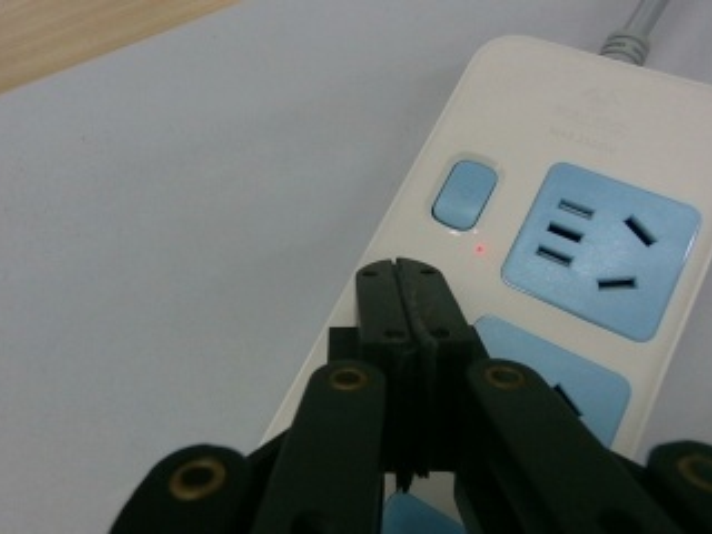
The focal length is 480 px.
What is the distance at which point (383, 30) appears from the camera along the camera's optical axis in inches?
6.96

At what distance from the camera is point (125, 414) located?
0.147 m

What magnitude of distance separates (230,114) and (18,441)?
0.129 metres

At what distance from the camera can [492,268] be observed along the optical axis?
0.111 m

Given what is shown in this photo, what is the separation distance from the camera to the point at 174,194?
0.559 ft

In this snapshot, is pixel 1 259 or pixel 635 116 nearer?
pixel 635 116

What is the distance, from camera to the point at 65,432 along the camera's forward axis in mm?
149

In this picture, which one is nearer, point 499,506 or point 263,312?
point 499,506

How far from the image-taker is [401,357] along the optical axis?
75 mm

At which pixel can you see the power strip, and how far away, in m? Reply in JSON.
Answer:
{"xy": [599, 212], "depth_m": 0.110}

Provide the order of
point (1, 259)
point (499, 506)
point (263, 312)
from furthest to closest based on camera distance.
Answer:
point (1, 259), point (263, 312), point (499, 506)

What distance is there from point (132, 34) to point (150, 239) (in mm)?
125

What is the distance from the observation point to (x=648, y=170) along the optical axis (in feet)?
0.364

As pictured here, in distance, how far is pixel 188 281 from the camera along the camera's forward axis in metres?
0.158

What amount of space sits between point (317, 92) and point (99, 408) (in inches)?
5.03

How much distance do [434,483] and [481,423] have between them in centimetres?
3.4

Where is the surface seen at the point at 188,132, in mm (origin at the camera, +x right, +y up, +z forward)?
(-62, 50, 178)

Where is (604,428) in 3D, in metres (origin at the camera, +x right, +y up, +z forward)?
(0.050, -0.032, 0.096)

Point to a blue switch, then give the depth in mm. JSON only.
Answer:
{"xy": [463, 194], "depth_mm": 118}
